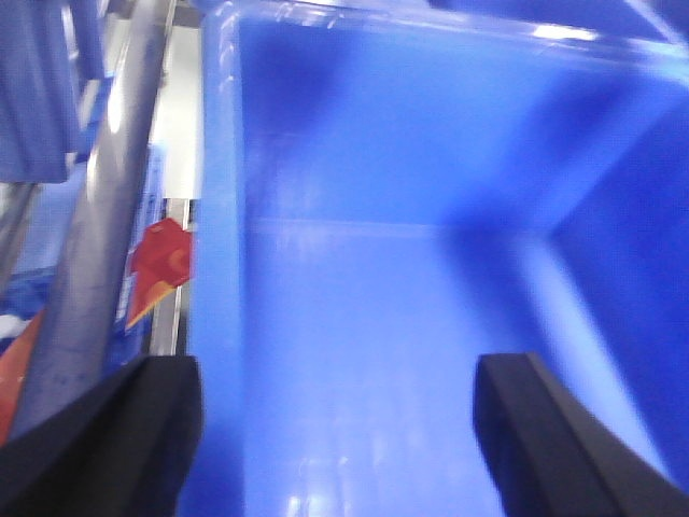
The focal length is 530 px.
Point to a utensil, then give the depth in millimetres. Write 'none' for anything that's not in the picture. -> none
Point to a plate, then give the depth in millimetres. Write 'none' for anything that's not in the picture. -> none
